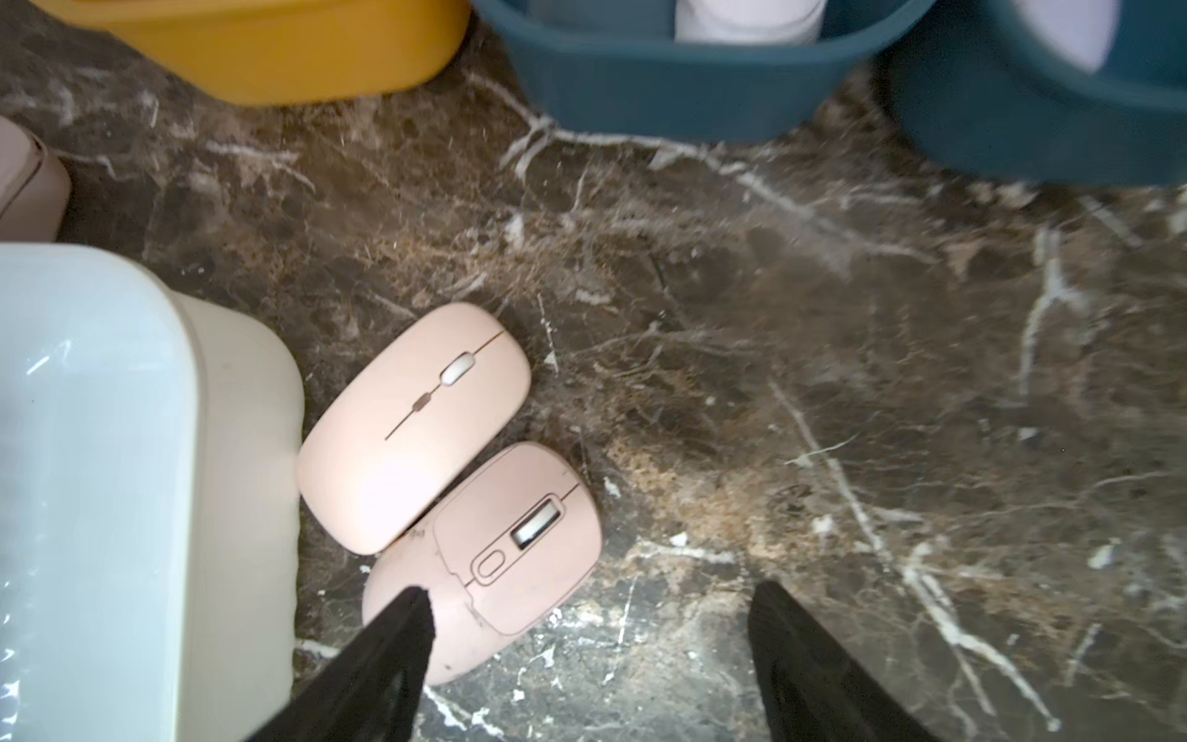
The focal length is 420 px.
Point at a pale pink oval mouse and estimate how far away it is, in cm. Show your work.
Location: (501, 552)
Edges: (435, 506), (535, 623)
Size in the image = sqrt((535 - 435)**2 + (623 - 506)**2) = 154 px
Physical size ~ 5.6 cm
Distance = focal length * physical size / size in the image = 420 * 5.6 / 154 = 15.3 cm
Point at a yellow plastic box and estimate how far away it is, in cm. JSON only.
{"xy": [261, 52], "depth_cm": 15.9}
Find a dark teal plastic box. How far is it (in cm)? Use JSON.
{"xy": [620, 86], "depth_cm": 14.5}
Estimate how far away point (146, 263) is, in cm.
20.3
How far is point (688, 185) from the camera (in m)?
0.191
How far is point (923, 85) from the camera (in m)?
0.158
